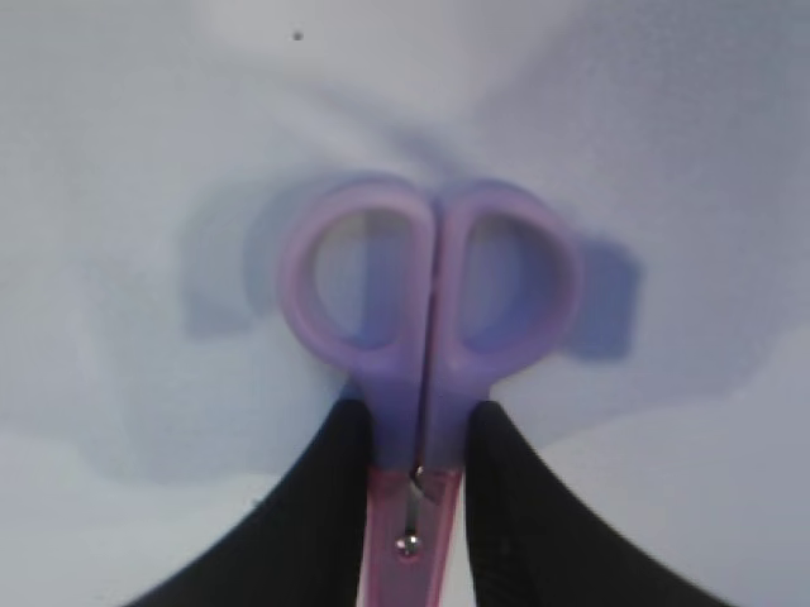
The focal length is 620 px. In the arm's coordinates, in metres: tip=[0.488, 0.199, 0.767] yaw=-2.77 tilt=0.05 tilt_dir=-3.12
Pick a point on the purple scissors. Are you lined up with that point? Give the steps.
Purple scissors: at (424, 305)
Spot straight below the gripper: (417, 447)
Gap right in the picture ~ 0.001 m
Gap up in the picture ~ 0.030 m
Picture right, in the arm's axes = (cos(yaw), sin(yaw)) = (cos(-2.77), sin(-2.77)) = (-0.932, -0.363)
Picture up, in the arm's axes = (-sin(yaw), cos(yaw)) = (0.363, -0.932)
Move = gap right * picture right + gap up * picture up = 0.001 * (-0.932, -0.363) + 0.030 * (0.363, -0.932) = (0.010, -0.028) m
New position = tip + move = (0.488, 0.199) + (0.010, -0.028) = (0.498, 0.171) m
Length of the move = sqrt(0.010**2 + (-0.028)**2) = 0.030 m
Lined up (within 0.02 m)? 0.030 >= 0.02, so no
